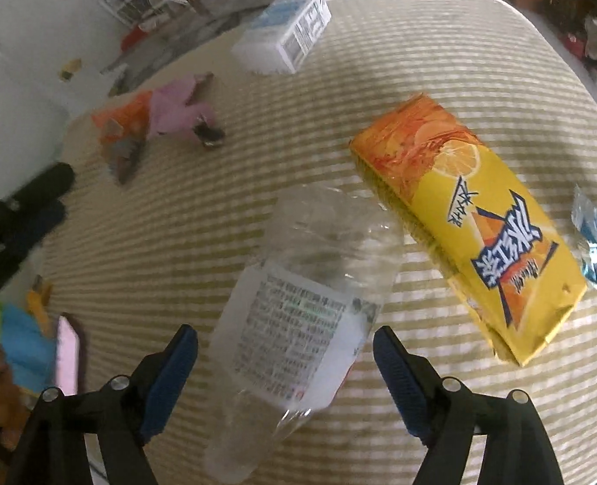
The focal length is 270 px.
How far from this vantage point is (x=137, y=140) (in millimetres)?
233

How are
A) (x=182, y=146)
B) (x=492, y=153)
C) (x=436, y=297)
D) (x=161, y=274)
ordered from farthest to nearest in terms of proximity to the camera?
(x=182, y=146)
(x=161, y=274)
(x=436, y=297)
(x=492, y=153)

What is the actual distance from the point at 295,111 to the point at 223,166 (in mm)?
69

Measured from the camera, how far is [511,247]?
88mm

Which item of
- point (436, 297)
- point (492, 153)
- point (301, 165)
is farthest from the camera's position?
point (301, 165)

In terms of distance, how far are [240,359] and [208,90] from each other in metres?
0.258

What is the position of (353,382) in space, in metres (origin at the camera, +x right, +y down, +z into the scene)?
(0.030, 0.074, 0.128)

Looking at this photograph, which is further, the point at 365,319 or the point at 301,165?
the point at 301,165

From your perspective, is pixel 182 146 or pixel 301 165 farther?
pixel 182 146

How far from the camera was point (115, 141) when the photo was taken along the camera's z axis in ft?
0.700

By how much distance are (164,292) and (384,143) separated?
18.2cm

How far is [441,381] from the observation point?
70mm

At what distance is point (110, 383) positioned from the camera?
0.200 feet

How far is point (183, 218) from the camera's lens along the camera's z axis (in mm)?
199

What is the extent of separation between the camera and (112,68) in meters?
0.470

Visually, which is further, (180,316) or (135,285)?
(135,285)

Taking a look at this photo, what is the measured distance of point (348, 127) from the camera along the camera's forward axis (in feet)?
0.550

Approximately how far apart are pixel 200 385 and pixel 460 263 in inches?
6.81

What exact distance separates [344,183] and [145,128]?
8.90 inches

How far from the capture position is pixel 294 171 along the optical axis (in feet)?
0.568

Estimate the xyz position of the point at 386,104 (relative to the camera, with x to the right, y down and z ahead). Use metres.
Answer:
(0.062, -0.097, 0.163)

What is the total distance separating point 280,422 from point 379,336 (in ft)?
0.283

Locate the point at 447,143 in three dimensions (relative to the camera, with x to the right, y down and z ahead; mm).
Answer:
(70, -47, 106)
